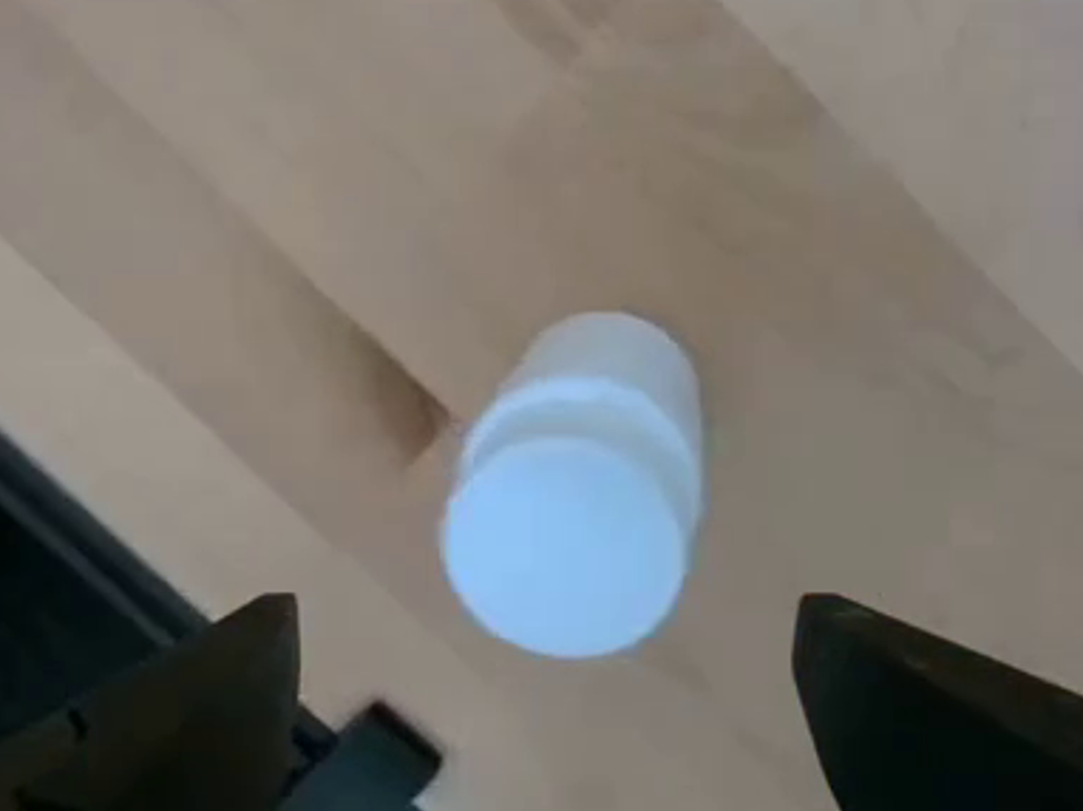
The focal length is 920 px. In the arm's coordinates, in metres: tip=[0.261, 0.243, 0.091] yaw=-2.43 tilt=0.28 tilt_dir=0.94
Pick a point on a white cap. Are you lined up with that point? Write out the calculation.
White cap: pixel (574, 509)
Going straight down, the gripper lands at: (579, 525)
Gap right in the picture ≈ -0.001 m
Gap up in the picture ≈ 0.002 m
Picture right, in the arm's axes = (cos(yaw), sin(yaw)) = (cos(-2.43), sin(-2.43)) = (-0.757, -0.653)
Picture up, in the arm's axes = (-sin(yaw), cos(yaw)) = (0.653, -0.757)
Move = gap right × picture right + gap up × picture up = -0.001 × (-0.757, -0.653) + 0.002 × (0.653, -0.757) = (0.002, -0.001) m
Goal = tip + move = (0.261, 0.243) + (0.002, -0.001) = (0.263, 0.242) m
Length of the move = √(0.002² + (-0.001)²) = 0.002 m
Lined up (within 0.02 m)? 0.002 < 0.02, so yes
